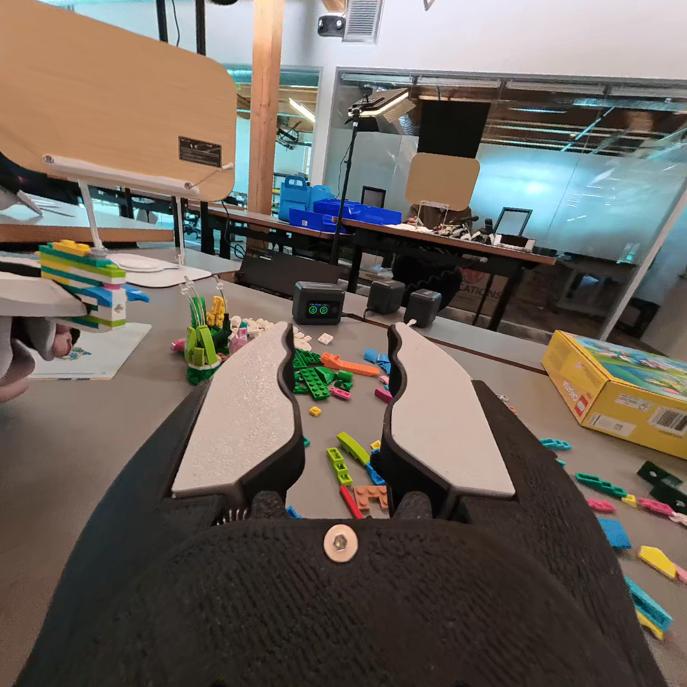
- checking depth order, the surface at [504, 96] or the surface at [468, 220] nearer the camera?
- Comparing how far the surface at [504, 96] and the surface at [468, 220] are from the camera, the nearer is the surface at [468, 220].
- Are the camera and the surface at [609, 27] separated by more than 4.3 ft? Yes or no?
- Yes.
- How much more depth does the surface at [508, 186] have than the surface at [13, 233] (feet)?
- The front-to-back separation from the surface at [13, 233] back to the surface at [508, 186] is 8.7 ft.
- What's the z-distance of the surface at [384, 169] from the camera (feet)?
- The range from the camera to the surface at [384, 169] is 11.7 ft.
